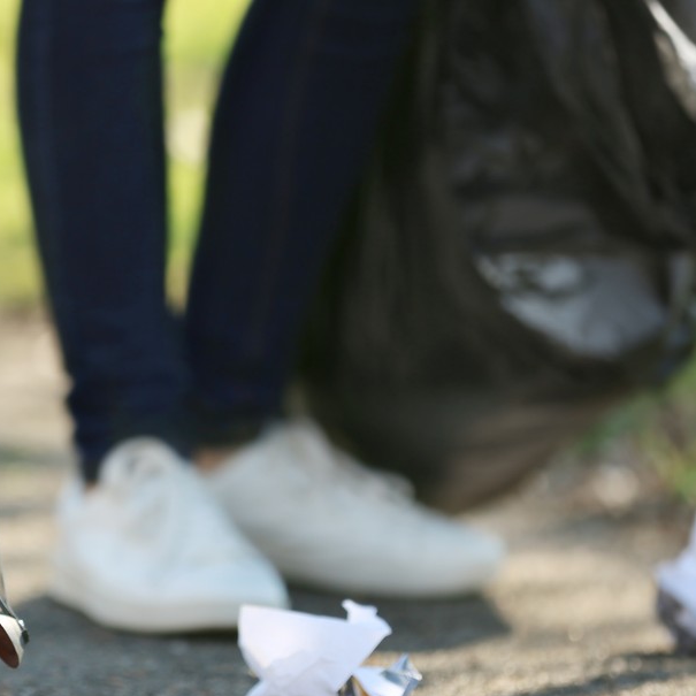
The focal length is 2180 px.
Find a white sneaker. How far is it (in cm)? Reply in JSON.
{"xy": [346, 521], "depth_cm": 173.2}
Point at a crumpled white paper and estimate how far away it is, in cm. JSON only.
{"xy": [322, 668], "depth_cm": 125.9}
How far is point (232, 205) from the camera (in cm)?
170.1
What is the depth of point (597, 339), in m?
1.596
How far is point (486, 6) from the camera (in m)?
1.562
